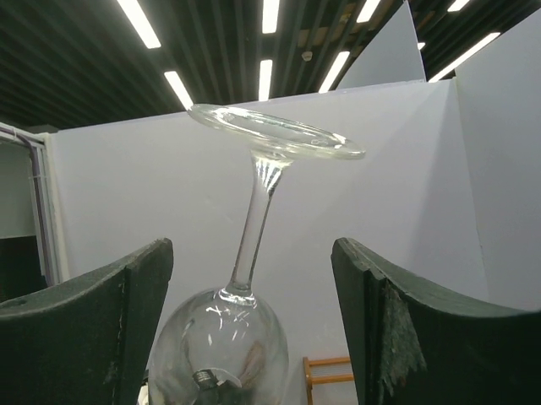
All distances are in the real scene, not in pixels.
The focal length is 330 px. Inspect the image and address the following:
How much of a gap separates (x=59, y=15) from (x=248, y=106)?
7.129 feet

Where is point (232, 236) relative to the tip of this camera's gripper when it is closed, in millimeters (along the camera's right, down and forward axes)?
(-89, 61, 679)

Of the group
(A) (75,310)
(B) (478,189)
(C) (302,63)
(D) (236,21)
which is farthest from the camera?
(C) (302,63)

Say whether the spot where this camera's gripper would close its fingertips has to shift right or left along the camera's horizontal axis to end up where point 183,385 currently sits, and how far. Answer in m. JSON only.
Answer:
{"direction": "left", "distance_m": 0.029}

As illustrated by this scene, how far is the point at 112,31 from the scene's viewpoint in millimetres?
2478

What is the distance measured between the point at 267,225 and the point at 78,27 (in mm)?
2421

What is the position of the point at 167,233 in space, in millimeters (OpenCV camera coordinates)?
(-258, 69, 829)

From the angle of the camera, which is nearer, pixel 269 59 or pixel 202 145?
pixel 202 145

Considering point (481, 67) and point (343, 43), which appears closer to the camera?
point (481, 67)

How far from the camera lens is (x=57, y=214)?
0.816 metres

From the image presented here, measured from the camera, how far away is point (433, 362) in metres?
0.065

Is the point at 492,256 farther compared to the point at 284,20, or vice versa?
the point at 284,20

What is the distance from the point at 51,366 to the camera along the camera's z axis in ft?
0.207

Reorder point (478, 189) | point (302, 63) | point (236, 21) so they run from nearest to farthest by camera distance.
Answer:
point (478, 189) < point (236, 21) < point (302, 63)

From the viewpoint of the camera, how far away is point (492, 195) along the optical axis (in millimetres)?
769

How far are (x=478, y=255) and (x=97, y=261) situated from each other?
37.51 inches

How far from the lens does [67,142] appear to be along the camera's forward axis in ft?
2.763

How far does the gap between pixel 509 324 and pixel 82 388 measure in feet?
0.278

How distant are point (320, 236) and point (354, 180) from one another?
0.163 metres

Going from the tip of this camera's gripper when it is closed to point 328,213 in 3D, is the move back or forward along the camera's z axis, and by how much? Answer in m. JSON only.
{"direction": "forward", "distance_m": 0.679}

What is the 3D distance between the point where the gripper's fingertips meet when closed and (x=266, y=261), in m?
0.685

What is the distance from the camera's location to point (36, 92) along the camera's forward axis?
293.4 centimetres

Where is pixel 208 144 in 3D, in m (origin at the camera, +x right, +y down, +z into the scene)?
(-0.159, -0.154, 0.842)

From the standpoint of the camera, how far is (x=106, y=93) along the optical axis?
3.283 meters

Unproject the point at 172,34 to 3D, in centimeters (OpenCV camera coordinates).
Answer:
(-78.4, -137.0, 263.2)

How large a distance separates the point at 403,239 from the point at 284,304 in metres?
0.338

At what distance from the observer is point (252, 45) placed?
2922mm
